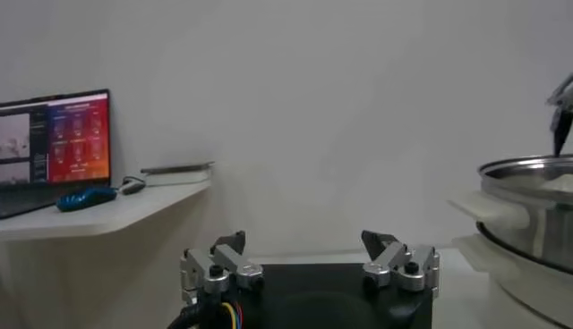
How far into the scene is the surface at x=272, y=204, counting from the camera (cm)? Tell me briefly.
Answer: The distance between the lens and the surface at x=272, y=204 is 71 centimeters.
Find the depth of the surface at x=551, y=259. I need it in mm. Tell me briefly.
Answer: In camera coordinates, the surface at x=551, y=259 has a depth of 259 millimeters.
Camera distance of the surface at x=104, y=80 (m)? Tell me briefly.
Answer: The surface at x=104, y=80 has a depth from the camera of 0.72 meters.
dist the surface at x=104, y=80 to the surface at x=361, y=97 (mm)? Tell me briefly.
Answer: The surface at x=361, y=97 lies at a distance from the surface at x=104, y=80 of about 617 millimeters.
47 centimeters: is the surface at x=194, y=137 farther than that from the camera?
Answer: yes
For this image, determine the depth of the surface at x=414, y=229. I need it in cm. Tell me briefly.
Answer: In camera coordinates, the surface at x=414, y=229 has a depth of 68 centimeters.
